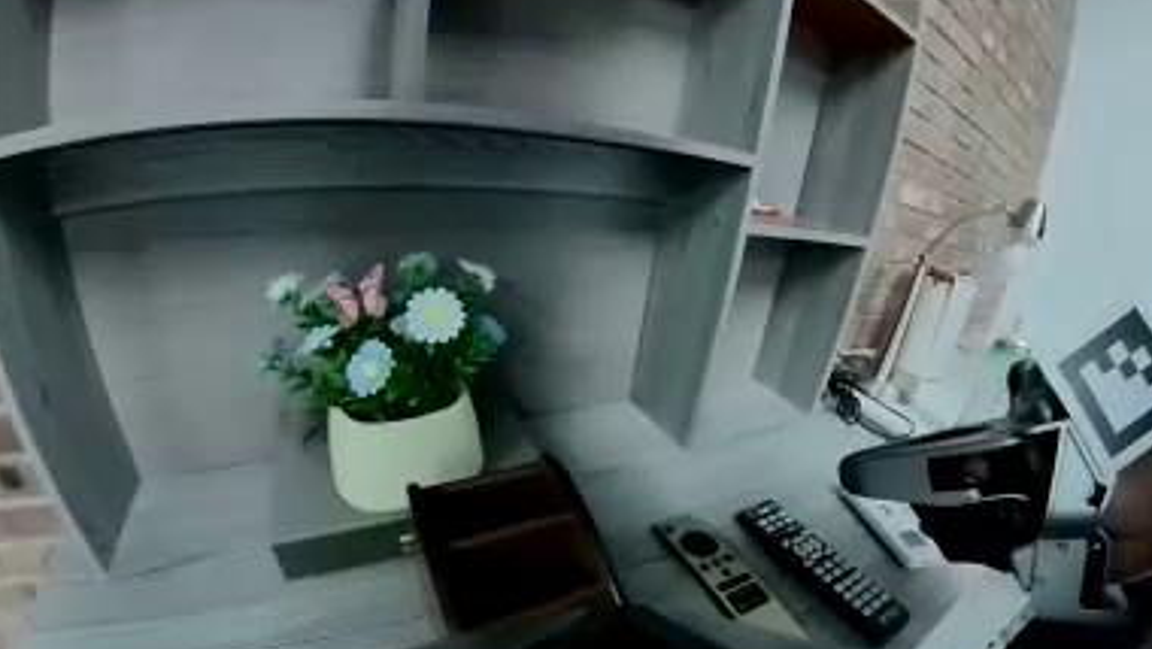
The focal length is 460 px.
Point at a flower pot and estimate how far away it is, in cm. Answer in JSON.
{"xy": [398, 447], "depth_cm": 31.8}
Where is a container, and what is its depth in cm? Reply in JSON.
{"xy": [513, 541], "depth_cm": 26.7}
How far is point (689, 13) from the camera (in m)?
0.419
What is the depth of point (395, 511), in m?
0.334
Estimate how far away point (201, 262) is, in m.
0.312
